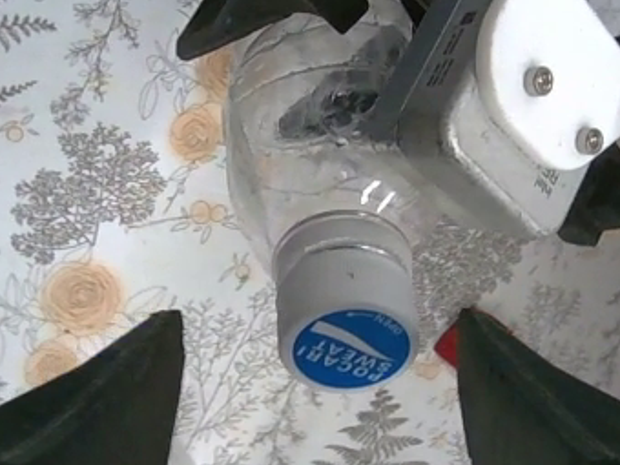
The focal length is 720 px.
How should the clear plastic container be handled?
Grip it gently around the body so the thin plastic doesn't get crushed.

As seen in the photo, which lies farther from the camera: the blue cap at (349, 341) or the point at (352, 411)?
The point at (352, 411)

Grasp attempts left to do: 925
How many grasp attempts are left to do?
925 grasp attempts

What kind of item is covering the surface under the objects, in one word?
Tablecloth

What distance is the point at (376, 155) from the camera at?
155 mm

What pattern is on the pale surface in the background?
Flowers and leafy sprigs

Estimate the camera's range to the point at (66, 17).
356 mm

